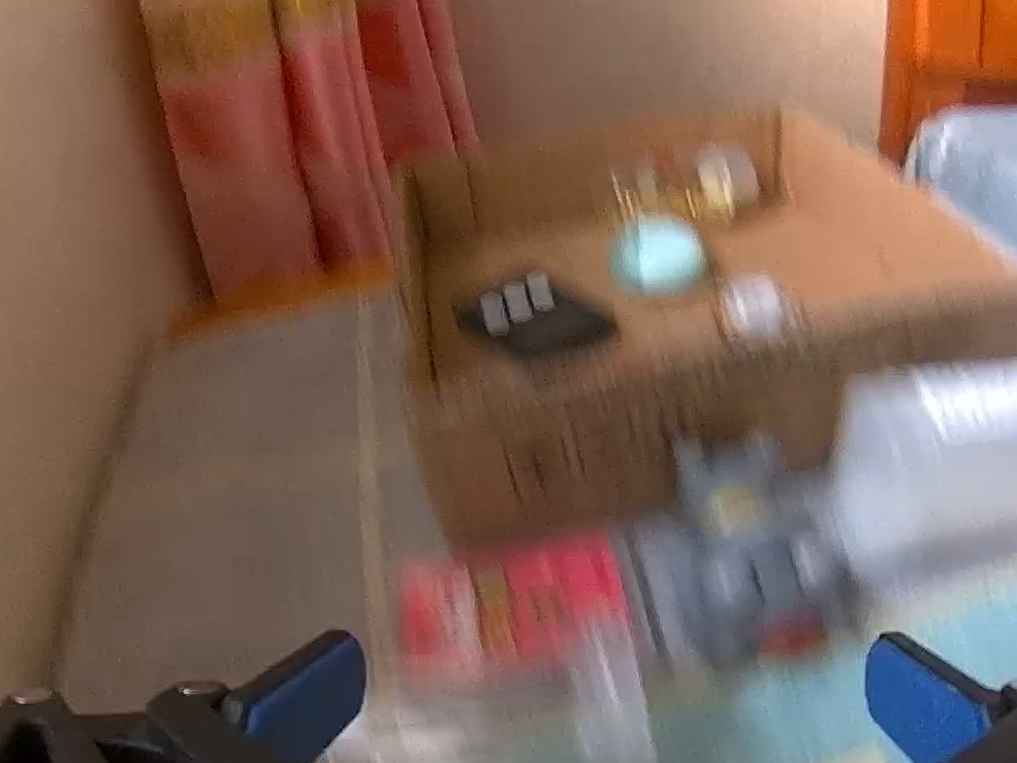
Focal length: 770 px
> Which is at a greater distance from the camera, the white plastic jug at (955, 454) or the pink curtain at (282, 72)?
pink curtain
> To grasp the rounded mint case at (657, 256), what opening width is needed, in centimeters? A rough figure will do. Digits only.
5
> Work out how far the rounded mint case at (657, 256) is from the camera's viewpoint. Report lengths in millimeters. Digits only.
384
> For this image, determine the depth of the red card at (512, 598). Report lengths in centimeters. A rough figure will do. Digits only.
26
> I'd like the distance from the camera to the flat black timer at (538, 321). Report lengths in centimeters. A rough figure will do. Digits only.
35
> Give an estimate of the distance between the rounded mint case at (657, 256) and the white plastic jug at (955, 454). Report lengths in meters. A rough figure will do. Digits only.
0.20
